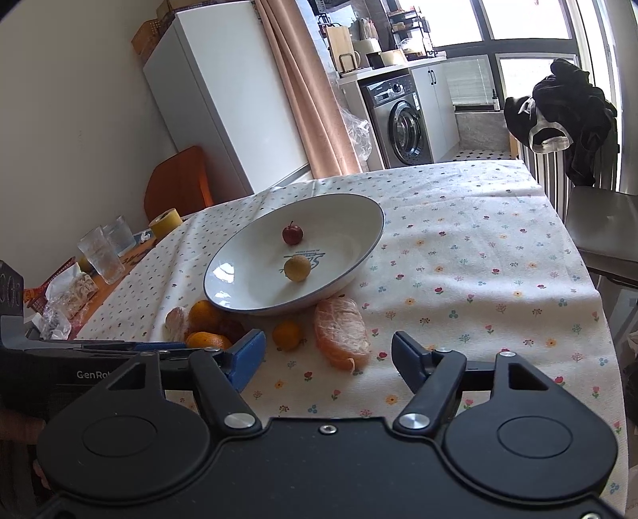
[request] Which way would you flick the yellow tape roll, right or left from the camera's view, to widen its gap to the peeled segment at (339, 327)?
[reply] left
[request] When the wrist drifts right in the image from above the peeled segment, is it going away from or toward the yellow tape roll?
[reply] away from
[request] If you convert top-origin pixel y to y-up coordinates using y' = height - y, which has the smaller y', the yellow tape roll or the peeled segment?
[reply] the peeled segment
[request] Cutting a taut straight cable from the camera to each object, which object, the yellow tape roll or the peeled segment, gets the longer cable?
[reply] the yellow tape roll
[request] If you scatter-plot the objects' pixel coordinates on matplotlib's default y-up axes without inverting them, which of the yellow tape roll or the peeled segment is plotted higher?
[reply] the peeled segment
